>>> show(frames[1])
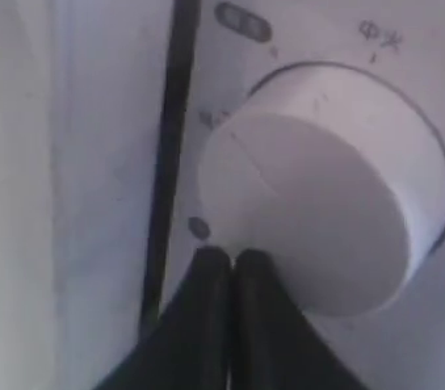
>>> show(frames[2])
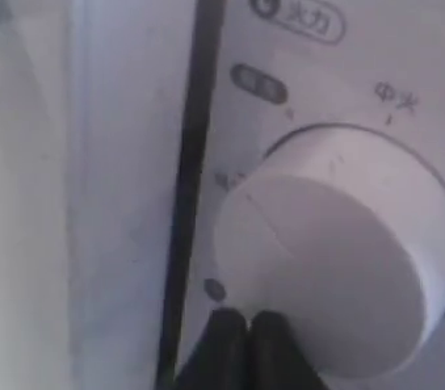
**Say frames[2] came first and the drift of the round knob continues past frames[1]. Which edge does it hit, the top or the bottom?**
the top

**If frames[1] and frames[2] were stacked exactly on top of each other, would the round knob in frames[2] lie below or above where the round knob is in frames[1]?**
below

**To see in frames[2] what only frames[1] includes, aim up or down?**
down

